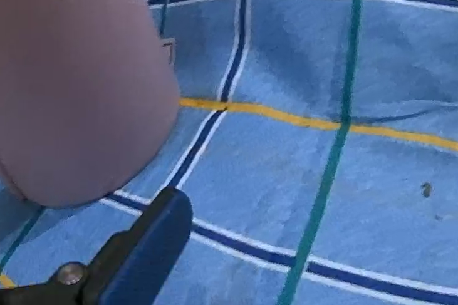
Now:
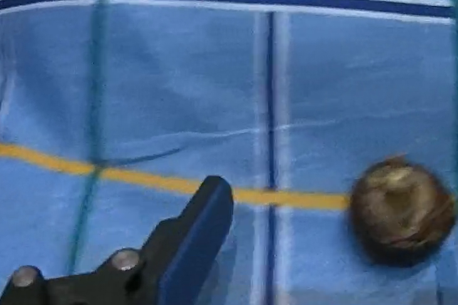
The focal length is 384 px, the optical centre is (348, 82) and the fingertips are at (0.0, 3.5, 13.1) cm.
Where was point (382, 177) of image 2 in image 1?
out of view
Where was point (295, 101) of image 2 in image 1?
out of view
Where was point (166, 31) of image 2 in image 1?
[419, 23]
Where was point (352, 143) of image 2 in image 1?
out of view
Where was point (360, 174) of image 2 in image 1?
out of view
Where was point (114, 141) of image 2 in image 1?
[365, 104]
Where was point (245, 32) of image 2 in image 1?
out of view
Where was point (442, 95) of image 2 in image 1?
out of view
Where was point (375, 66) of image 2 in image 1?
out of view
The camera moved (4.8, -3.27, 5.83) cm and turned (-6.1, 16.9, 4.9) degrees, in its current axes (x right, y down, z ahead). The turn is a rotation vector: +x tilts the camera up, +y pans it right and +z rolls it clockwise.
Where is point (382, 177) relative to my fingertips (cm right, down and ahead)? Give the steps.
In image 1: out of view, so can't triangulate
Depth: about 12.9 cm
Right of the camera = (x - centre x) * depth / focal length = (382 - 348) * 12.9 / 384 = 1.1 cm
Down from the camera = (y - centre y) * depth / focal length = (177 - 82) * 12.9 / 384 = 3.2 cm
From the fingertips = (right, down, depth) - fingertips = (1.1, 3.2, 12.9) - (0.0, 3.5, 13.1) = (1.1, -0.3, -0.2) cm
Would the fingertips close on that exact spot? yes
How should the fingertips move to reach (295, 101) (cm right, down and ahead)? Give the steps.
In image 1: out of view, so can't triangulate
Depth: about 14.8 cm
Right of the camera = (x - centre x) * depth / focal length = (295 - 348) * 14.8 / 384 = -2.0 cm
Down from the camera = (y - centre y) * depth / focal length = (101 - 82) * 14.8 / 384 = 0.7 cm
From the fingertips = (right, down, depth) - fingertips = (-2.0, 0.7, 14.8) - (0.0, 3.5, 13.1) = (-2.0, -2.8, 1.7) cm
Would the fingertips close on that exact spot? no
